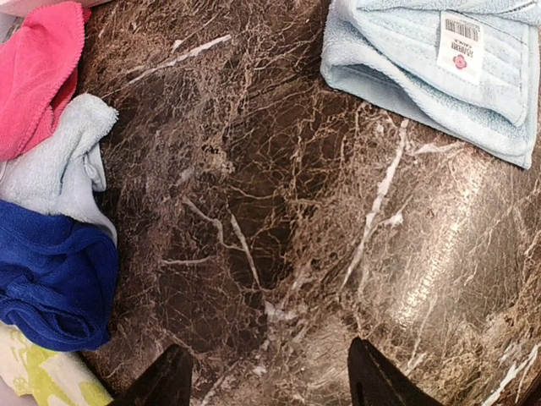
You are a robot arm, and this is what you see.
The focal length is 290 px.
- In the end effector's frame, what displacement reaches the yellow-green cloth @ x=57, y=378, in cm? No need to be exact.
- left by 19 centimetres, down by 14 centimetres and forward by 4 centimetres
- Quick one: lateral offset from the jaws to the royal blue towel @ x=59, y=261, in cm? No need to be exact.
- left by 15 centimetres
- From the camera, how far is the pink towel @ x=40, y=57, in cm? No need to be exact.
- 15 centimetres
